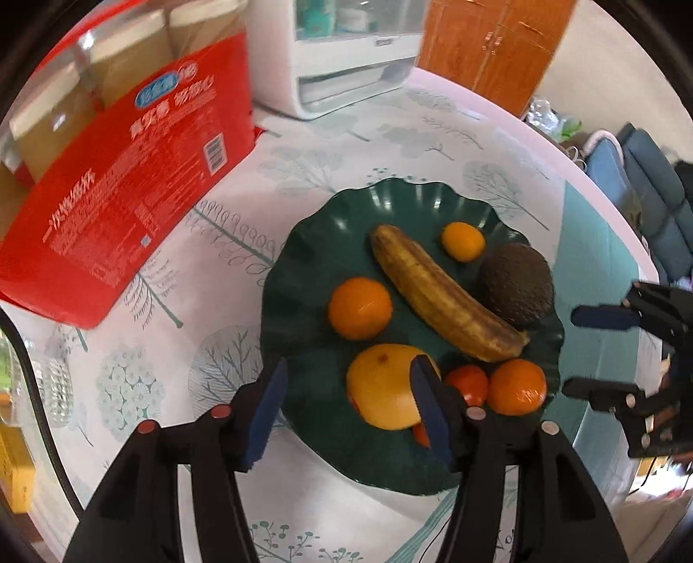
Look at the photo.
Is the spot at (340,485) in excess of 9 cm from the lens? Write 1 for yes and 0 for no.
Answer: 1
